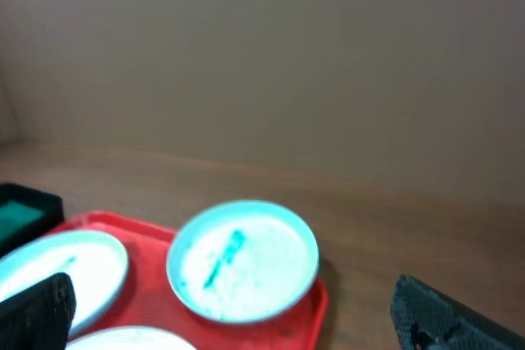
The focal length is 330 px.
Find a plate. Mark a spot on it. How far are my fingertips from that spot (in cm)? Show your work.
Where the fingertips would meet: at (232, 289), depth ≈ 9.5 cm
Plate: at (242, 259), depth ≈ 41.3 cm
Forward = object depth - fingertip depth = 41.3 - 9.5 = 31.8 cm
Right of the fingertips ≈ 1.1 cm
Down from the fingertips ≈ 7.9 cm
Straight-line distance = √(forward² + right² + down²) = √(31.8² + 1.1² + 7.9²) = 32.8 cm
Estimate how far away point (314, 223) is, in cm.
49.9
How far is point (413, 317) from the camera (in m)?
0.084
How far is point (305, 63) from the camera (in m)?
0.554
